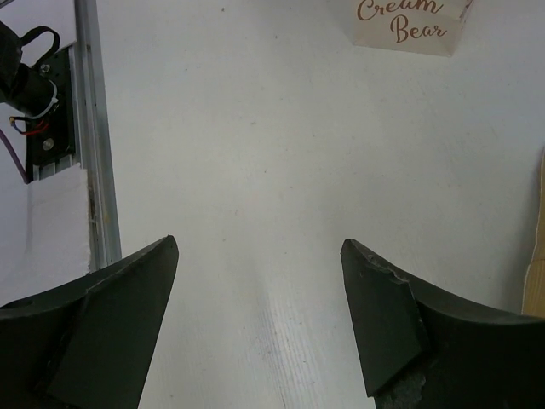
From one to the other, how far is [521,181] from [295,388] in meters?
0.28

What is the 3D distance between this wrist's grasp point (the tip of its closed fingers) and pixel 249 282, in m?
0.21

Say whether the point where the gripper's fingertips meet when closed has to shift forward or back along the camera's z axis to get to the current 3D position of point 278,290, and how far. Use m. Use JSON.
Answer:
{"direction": "forward", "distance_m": 0.189}

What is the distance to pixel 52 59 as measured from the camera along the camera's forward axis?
0.55 metres

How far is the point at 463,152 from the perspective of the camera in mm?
324

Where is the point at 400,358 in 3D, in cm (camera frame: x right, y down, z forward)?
(3.2, 3.7, 8.2)

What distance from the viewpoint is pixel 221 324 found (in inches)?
13.58

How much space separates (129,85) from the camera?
485 millimetres

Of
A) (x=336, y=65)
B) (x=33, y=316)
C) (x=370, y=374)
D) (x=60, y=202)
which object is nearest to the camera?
(x=33, y=316)

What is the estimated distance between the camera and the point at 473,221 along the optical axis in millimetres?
305

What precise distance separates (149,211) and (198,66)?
21.1 centimetres

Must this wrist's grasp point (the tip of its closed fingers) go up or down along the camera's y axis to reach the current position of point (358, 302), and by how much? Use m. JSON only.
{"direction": "down", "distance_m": 0.017}

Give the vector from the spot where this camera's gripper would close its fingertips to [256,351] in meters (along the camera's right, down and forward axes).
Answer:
(-0.010, 0.123, 0.178)

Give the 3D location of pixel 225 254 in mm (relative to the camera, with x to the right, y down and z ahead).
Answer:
(-52, 49, 366)

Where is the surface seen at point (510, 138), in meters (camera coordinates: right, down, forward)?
(0.227, -0.068, 0.315)

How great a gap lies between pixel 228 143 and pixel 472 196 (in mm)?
268

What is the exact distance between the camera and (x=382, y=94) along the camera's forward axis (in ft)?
1.20

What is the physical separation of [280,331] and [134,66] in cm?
43.1

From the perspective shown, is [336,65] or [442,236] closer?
[442,236]

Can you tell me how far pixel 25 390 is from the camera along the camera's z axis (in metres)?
0.06

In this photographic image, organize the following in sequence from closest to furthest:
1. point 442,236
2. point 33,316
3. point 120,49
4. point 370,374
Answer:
point 33,316 < point 370,374 < point 442,236 < point 120,49

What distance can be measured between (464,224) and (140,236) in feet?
1.16

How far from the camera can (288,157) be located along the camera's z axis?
0.38 m

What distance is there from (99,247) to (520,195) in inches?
18.40

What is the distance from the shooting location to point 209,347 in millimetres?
342

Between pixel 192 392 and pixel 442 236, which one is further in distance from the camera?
pixel 192 392

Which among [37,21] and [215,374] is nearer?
[215,374]
